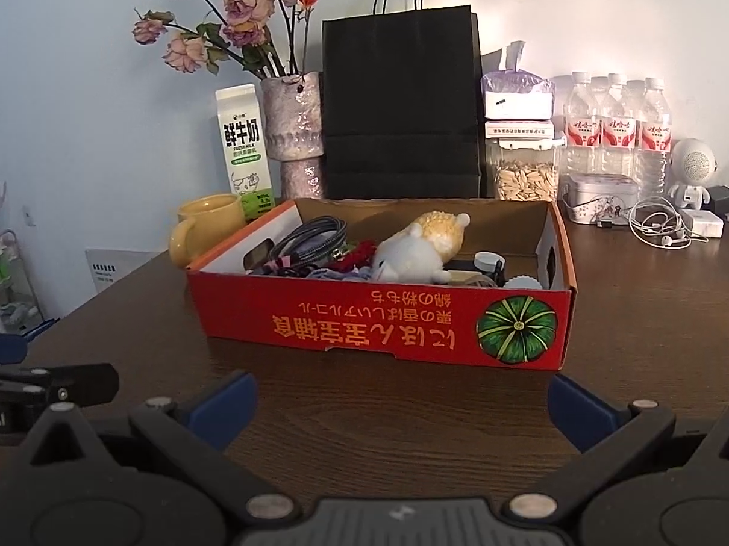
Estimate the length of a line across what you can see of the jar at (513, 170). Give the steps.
Actual size ≈ 11.0 cm
Edge pixels: (487, 170), (559, 170)
Size in the image = 559 - 487 = 72 px
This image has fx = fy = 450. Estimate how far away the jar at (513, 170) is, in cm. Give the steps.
Depth = focal length · actual size / size in the image = 450 · 11.0 / 72 = 68.8 cm
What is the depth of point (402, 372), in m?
0.341
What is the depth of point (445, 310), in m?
0.323
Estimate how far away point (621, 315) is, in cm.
39.1
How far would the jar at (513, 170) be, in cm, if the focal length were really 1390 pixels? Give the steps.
Depth = focal length · actual size / size in the image = 1390 · 11.0 / 72 = 212.4 cm
